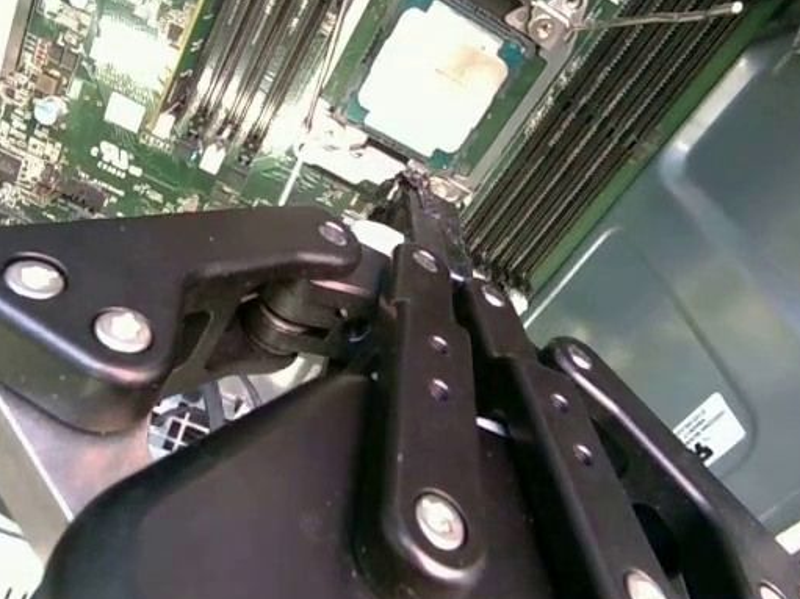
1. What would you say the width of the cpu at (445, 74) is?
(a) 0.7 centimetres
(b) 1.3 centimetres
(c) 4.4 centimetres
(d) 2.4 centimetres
c
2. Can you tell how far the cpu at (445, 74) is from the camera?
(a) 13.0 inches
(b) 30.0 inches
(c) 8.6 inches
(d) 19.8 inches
c
